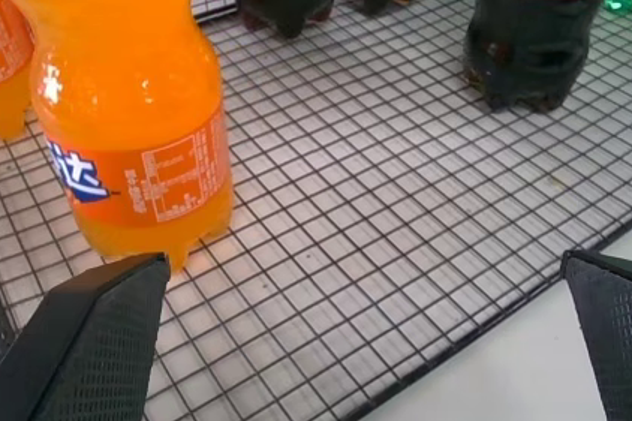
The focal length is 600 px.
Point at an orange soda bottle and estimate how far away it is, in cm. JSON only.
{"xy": [122, 75], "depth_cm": 17.7}
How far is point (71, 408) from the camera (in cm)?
6.6
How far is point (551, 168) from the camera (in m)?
0.277
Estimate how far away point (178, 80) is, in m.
0.188
